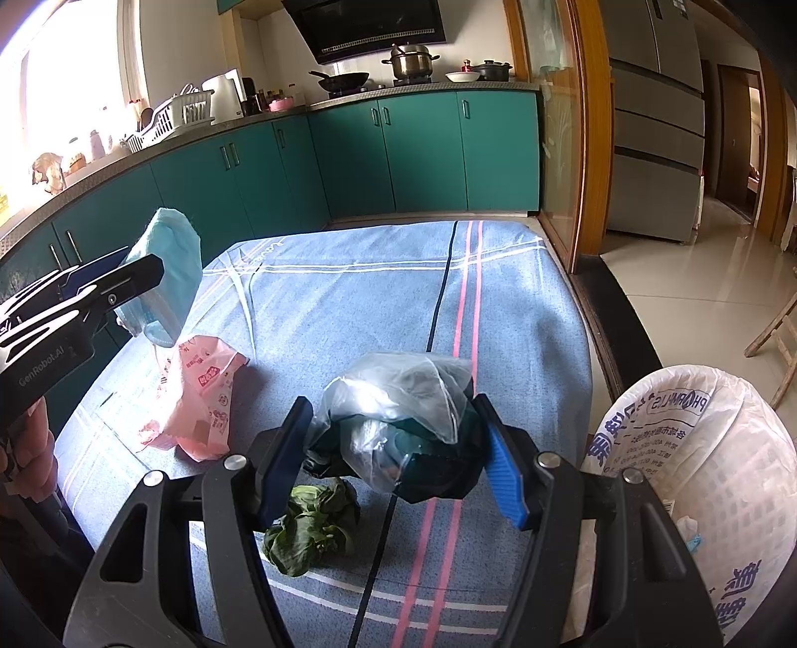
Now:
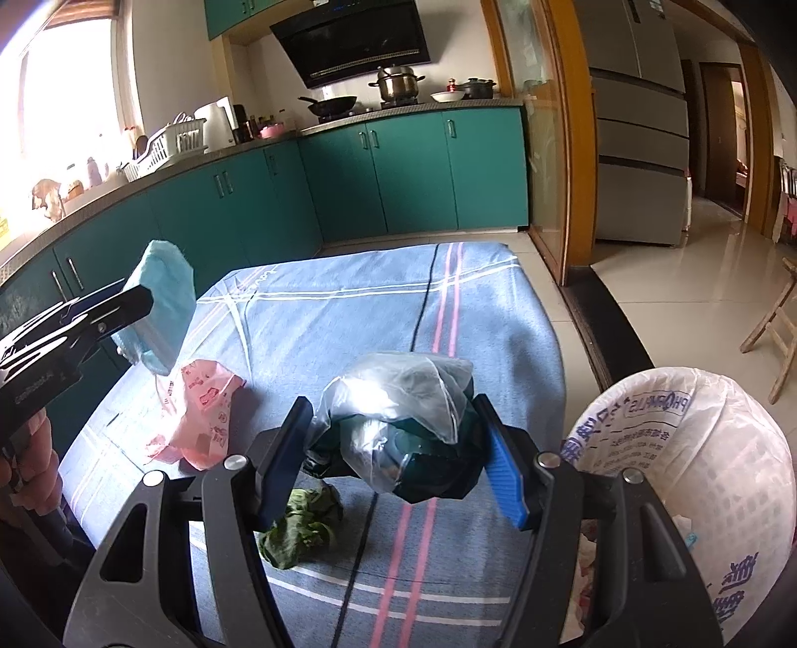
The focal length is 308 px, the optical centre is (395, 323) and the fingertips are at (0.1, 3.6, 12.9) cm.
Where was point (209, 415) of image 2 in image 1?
[209, 398]
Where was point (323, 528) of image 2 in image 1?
[338, 531]
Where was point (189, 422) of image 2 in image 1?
[185, 407]
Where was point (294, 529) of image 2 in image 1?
[305, 532]
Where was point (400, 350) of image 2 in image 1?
[418, 332]
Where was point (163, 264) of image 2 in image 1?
[171, 233]
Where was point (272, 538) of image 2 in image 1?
[279, 542]
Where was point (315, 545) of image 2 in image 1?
[329, 550]
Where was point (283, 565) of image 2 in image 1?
[292, 571]
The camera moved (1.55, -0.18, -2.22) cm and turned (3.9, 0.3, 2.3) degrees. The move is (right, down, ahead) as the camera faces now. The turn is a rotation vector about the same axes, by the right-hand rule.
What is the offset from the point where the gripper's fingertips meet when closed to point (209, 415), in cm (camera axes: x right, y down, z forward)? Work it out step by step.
Match in image 1: (209, 398)
Lens distortion: too large to triangulate
Depth by eye ~ 20.2 cm
Right of the camera ~ -14.6 cm
Down from the camera ~ 7.3 cm
Offset = (right, down, depth) - fingertips = (-14.6, 7.3, 20.2) - (0.1, 3.6, 12.9) = (-14.7, 3.7, 7.3) cm
Would closing now pinch that exact spot? no
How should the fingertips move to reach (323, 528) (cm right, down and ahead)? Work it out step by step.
Match in image 1: (338, 531)
Lens distortion: significant, but it mostly cancels in the depth
With the camera's turn undone = (338, 531) rotated by (-3.9, -0.3, -2.3) degrees = (343, 566)
Disparity in y = 566 - 528 = 38 px
Pixels from centre = 566 - 323 = 243 px
Depth = (focal length * move down - pixels from centre * move ahead) / disparity = (308 * (-0.18) - 243 * (-2.22)) / 38 = (-55.44 - (-539.46)) / 38 = 484.02 / 38 = 12.7 cm
Right of the camera ~ -3.6 cm
Down from the camera ~ 10.3 cm
Offset = (right, down, depth) - fingertips = (-3.6, 10.3, 12.7) - (0.1, 3.6, 12.9) = (-3.7, 6.7, -0.2) cm
Would closing now pinch that exact spot? no
